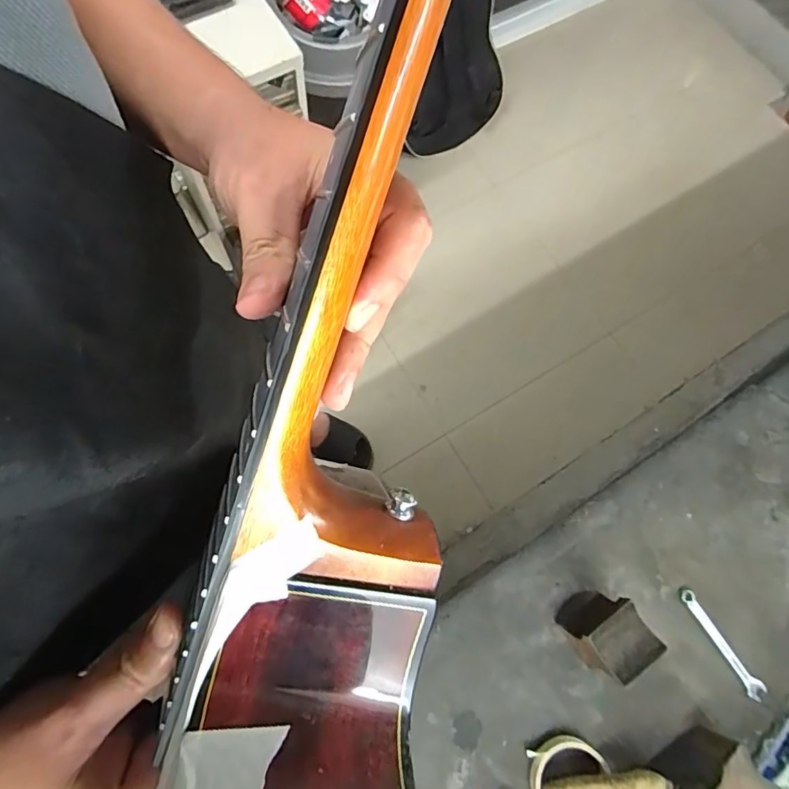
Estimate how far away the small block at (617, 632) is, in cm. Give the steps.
Edge pixels: (575, 593), (639, 676)
True size parallel to the image plane ~ 11.7 cm
Size in the image = sqrt((639 - 575)**2 + (676 - 593)**2) = 105 px
Focal length ~ 520 px
Distance from the camera = focal length * true size / size in the image = 520 * 11.7 / 105 = 57.9 cm
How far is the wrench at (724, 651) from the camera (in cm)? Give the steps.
Edge pixels: (679, 591), (763, 700)
True size parallel to the image plane ~ 16.4 cm
Size in the image = sqrt((763 - 679)**2 + (700 - 591)**2) = 138 px
Distance from the camera = focal length * true size / size in the image = 520 * 16.4 / 138 = 61.8 cm
